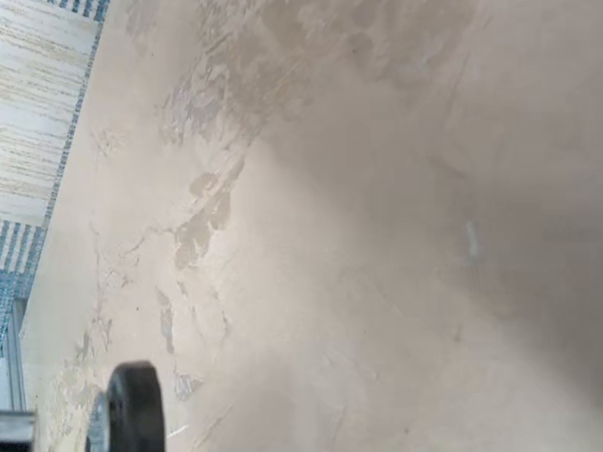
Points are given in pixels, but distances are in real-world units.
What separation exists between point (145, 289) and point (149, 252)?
0.071ft

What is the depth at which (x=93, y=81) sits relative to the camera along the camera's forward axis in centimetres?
47.8

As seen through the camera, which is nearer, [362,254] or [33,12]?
[362,254]

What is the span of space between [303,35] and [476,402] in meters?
0.15

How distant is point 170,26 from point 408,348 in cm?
27.0

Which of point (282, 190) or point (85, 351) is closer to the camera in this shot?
point (282, 190)

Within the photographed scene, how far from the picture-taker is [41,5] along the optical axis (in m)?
0.51

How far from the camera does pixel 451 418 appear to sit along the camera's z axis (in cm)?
14.9

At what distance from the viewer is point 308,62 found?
0.22 meters

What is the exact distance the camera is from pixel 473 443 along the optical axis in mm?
144

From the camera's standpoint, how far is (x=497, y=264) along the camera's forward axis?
0.479 feet

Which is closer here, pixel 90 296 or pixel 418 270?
pixel 418 270

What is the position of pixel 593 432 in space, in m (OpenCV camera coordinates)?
(0.057, 0.039, 0.126)

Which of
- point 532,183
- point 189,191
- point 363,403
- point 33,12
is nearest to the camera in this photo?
point 532,183

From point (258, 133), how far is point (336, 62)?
0.05 m

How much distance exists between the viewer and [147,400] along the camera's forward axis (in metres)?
0.09

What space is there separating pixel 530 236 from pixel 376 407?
0.06 m

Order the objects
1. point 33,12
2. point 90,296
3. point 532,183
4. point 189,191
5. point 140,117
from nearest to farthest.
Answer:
point 532,183 → point 189,191 → point 140,117 → point 90,296 → point 33,12

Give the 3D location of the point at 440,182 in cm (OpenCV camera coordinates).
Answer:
(3.7, -1.2, 16.2)

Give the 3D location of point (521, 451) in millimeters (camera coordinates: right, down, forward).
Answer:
(47, 48, 136)

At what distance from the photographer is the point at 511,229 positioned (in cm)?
14.5

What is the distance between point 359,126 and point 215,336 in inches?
4.40

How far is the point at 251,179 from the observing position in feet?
0.77
